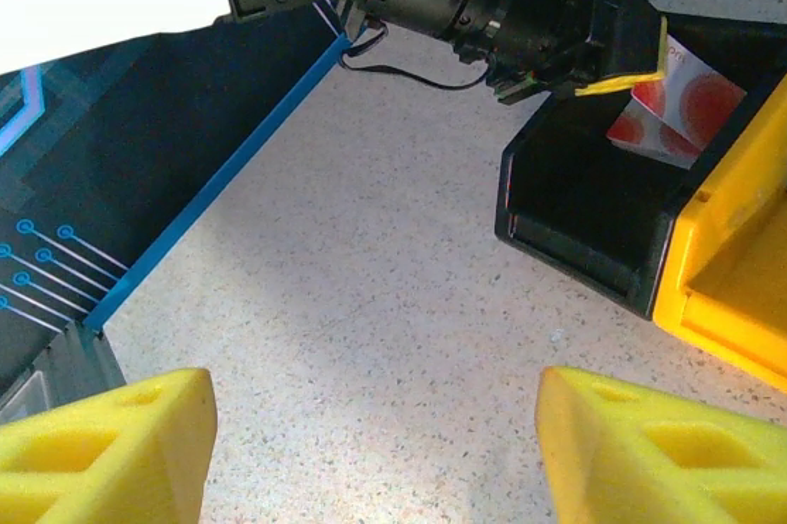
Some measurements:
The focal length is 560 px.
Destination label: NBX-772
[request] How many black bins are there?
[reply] One black bin.
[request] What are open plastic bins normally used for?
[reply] They are normally used for storing and sorting small items.
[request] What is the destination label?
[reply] The destination label is NBX-772.
[request] From the wrist camera, does the yellow bin at [734, 270] show up left or right of the gripper?
[reply] right
[request] From the tips of the fingers, how far forward along the approach axis is the yellow bin at [734, 270] (inches)? Round it. Say it as you would aloud.
[reply] eight inches
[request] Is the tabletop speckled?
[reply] Yes, the tabletop has small dark speckles.
